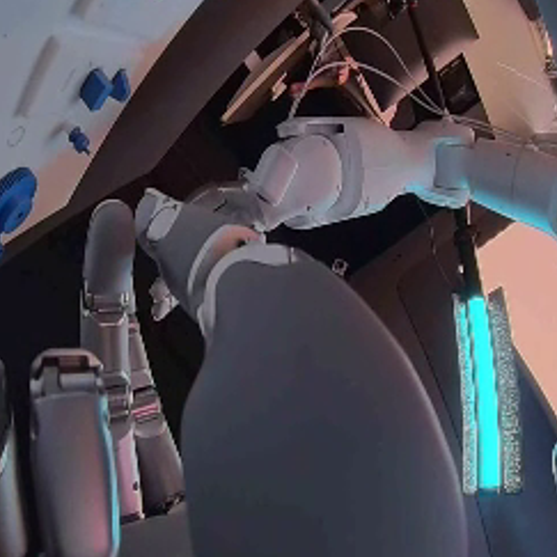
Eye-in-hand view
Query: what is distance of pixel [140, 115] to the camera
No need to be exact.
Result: 39 centimetres.
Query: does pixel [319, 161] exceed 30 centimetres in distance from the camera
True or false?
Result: True.
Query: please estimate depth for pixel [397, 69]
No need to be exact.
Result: 133 centimetres.
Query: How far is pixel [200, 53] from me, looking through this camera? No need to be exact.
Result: 39 centimetres.
